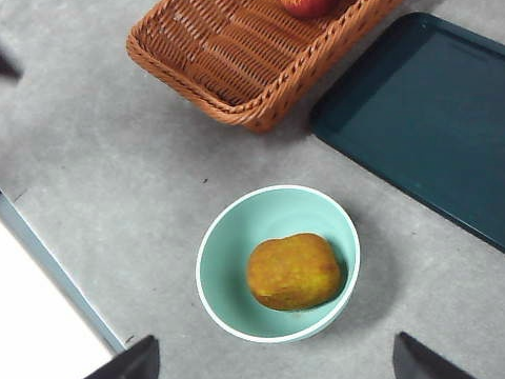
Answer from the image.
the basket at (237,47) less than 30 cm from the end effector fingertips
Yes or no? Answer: No
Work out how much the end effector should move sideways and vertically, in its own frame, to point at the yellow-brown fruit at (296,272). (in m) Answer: Go 0.014 m right and 0.076 m down.
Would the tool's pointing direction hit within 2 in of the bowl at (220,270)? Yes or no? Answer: No
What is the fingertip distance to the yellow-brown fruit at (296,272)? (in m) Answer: 0.218 m in a straight line.
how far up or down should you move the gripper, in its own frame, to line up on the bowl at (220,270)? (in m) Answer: Shift 0.087 m down.
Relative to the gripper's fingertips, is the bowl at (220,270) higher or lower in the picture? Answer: In the picture, the bowl at (220,270) appears higher than the gripper's fingertips.
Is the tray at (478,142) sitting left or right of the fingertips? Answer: It's right for the tray at (478,142).
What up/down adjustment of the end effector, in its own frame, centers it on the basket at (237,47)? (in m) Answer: Move the gripper 0.075 m up.
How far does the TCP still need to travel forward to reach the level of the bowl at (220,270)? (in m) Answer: The bowl at (220,270): 0.230 m.
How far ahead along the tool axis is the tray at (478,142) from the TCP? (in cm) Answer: Roughly 28.5 cm.
